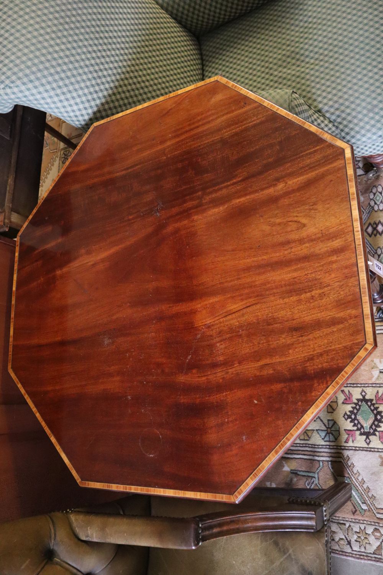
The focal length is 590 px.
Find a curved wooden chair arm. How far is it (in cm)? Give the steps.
Location: (210, 522)
Edges: (77, 536), (348, 499)
Size in pixels = √((348 − 77)² + (536 − 499)²) = 274 px
Physical size ≈ 62.0 cm
Distance = focal length × physical size / size in pixels = 590 × 62.0 / 274 = 133.5 cm
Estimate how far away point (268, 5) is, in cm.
180.8
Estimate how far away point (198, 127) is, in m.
1.39
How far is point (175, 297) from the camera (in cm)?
135.3
